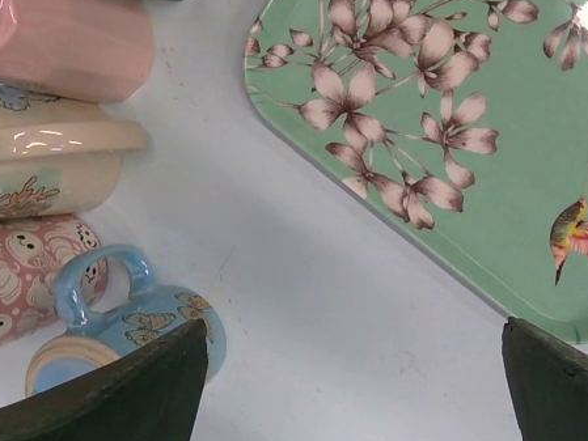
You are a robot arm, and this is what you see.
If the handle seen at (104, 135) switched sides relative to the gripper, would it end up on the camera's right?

Yes.

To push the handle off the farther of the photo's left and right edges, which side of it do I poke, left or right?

Left.

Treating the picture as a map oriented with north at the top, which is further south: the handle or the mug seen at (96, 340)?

The mug.

